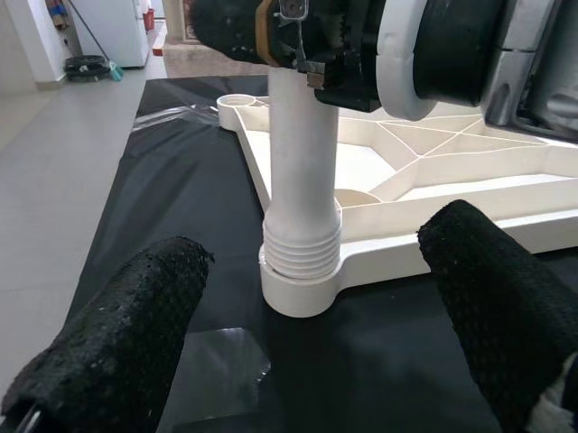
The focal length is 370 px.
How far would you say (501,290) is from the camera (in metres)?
0.07

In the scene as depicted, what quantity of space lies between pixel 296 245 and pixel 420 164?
0.19m

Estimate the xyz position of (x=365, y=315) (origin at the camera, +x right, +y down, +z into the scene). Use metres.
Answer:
(0.045, 0.060, 0.222)

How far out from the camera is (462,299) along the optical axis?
0.258ft

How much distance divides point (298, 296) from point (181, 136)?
0.998 feet

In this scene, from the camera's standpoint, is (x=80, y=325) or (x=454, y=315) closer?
(x=80, y=325)

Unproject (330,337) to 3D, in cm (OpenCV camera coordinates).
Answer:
(2.2, 6.9, 21.1)

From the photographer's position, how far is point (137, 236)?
0.29 metres

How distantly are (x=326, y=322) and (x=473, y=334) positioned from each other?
151 mm

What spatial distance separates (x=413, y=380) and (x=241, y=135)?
0.983ft

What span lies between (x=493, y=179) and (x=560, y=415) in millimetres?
342

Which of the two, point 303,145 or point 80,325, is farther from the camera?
point 303,145

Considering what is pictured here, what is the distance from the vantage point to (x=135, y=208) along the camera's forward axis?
31.8 centimetres

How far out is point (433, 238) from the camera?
9.4cm

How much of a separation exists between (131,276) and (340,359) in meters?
0.16

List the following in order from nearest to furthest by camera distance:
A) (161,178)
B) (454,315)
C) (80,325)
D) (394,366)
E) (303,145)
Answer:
(80,325)
(454,315)
(303,145)
(394,366)
(161,178)

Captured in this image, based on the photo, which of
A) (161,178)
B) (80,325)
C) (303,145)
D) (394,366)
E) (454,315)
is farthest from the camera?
(161,178)

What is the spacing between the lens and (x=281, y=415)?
176 mm

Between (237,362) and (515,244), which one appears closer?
(515,244)

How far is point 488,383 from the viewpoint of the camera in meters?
0.07

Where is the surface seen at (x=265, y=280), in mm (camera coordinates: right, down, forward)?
(-15, 37, 215)

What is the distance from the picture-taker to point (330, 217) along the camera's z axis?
0.622 feet

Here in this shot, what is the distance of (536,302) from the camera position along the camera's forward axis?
0.201 feet
